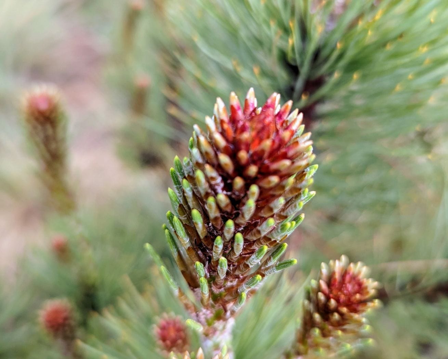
Does the red pine cone bud at [238, 198] measure less than 2 cm from side to side?
1. No
2. Yes
1
The red pine cone bud at [238, 198] — real length?
1. 4 cm
2. 7 cm
2
